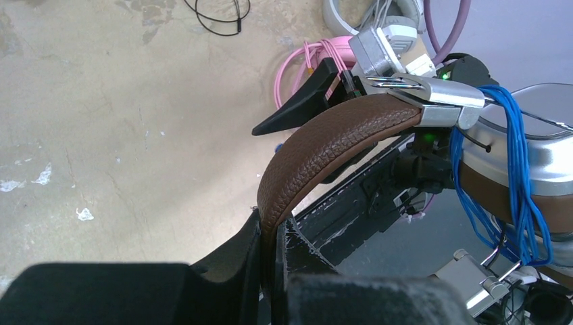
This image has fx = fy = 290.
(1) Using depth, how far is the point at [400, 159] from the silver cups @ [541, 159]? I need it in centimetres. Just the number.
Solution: 49.1
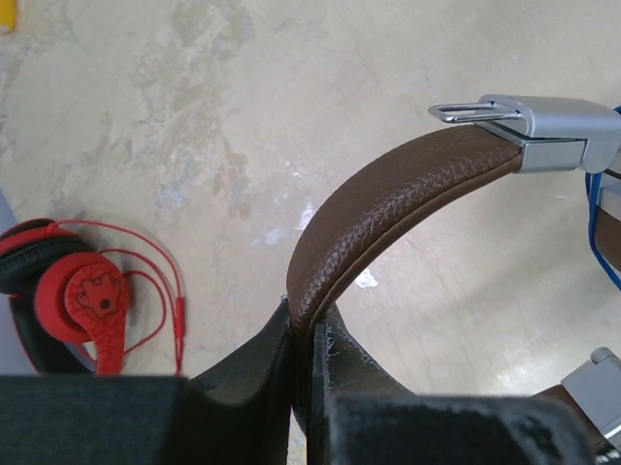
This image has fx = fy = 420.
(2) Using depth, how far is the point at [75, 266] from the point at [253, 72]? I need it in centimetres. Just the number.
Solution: 24.2
